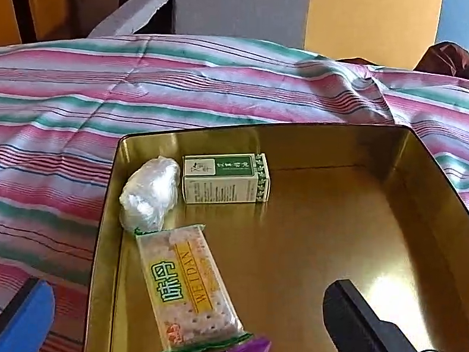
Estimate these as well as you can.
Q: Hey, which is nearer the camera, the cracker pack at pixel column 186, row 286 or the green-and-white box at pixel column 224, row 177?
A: The cracker pack
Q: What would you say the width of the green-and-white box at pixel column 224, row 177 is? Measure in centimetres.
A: 4.2 cm
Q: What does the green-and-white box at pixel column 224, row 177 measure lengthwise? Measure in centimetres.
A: 7.1 cm
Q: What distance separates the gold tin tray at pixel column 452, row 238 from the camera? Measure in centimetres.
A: 24.1 cm
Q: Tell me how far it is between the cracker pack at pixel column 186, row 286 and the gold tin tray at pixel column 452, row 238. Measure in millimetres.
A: 221 mm
